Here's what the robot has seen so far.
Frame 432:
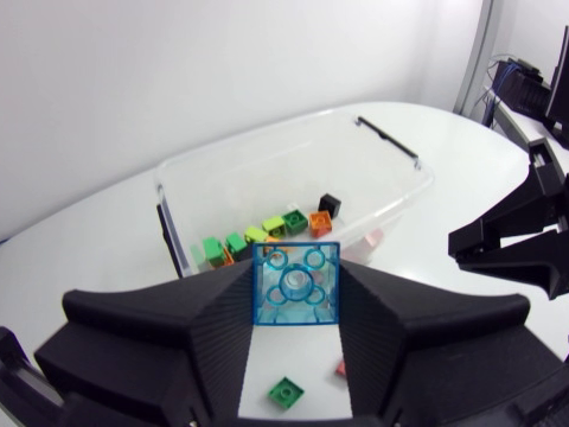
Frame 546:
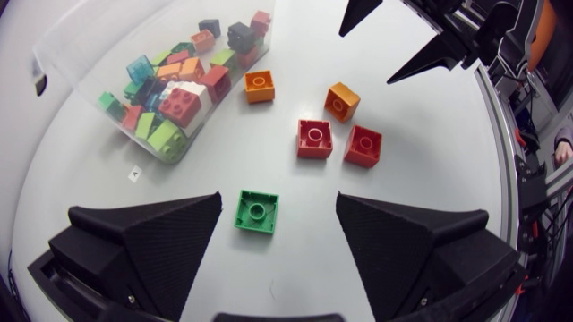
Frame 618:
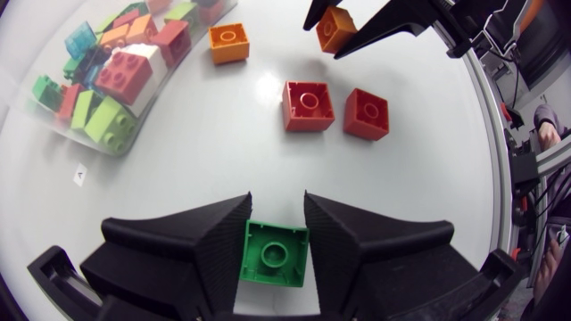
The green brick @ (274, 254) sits 90 mm from the camera.
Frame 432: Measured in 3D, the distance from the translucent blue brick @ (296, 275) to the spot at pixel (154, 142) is 553 mm.
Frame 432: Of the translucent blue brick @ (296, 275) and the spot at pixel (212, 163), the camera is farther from the spot at pixel (212, 163).
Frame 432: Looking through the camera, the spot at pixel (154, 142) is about 534 mm away.
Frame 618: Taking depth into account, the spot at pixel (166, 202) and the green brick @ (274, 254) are 81 mm apart.
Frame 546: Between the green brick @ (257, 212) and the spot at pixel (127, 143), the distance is 191 mm.
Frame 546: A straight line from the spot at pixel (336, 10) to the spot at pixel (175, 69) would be 401 mm long.
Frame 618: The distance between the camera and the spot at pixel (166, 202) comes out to 119 mm.
